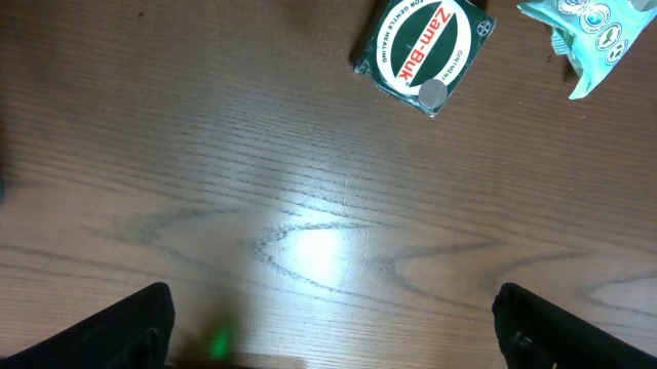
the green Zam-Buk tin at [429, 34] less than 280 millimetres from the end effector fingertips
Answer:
Yes.
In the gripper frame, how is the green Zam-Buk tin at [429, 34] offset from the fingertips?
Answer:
56 millimetres right, 66 millimetres up, 134 millimetres forward.
